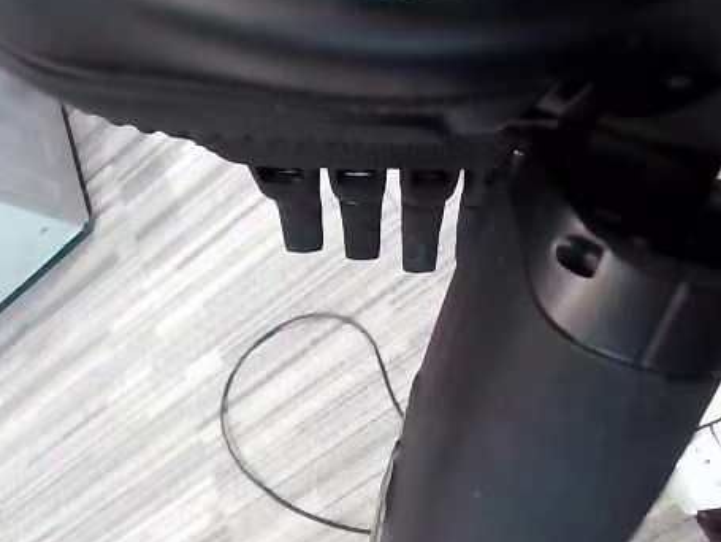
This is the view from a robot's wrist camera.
> What's the as-the-crow-flies distance from pixel [15, 260] to pixel [387, 287]?
(a) 84.7 centimetres (b) 139.4 centimetres (c) 51.5 centimetres (d) 229.4 centimetres
a
> What's the distance to pixel [525, 271] from the camera position?
(a) 4.7 centimetres (b) 6.8 centimetres
b
> Which is further off, pixel [137, 366] or pixel [387, 287]?
(a) pixel [137, 366] (b) pixel [387, 287]
a
> What's the depth of pixel [414, 213] in this frame?
(a) 13.5 centimetres (b) 60.7 centimetres (c) 28.7 centimetres
a
> how far away is pixel [15, 260] from the camera in this shot
(a) 526.3 centimetres (b) 243.8 centimetres (c) 112.9 centimetres (d) 52.3 centimetres
c
> If you stretched a string from pixel [297, 469] straight to pixel [525, 271], how long would it be?
(a) 80.1 centimetres (b) 16.7 centimetres (c) 36.6 centimetres
a
> Of the two, pixel [297, 469] and pixel [556, 81], which one is farther back?
(a) pixel [297, 469] (b) pixel [556, 81]
a
